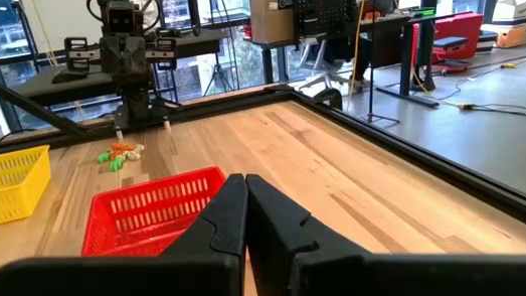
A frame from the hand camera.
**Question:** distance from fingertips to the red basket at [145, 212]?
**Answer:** About 31.2 centimetres straight-line.

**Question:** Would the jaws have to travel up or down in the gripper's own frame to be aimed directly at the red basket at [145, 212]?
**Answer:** The gripper should go down.

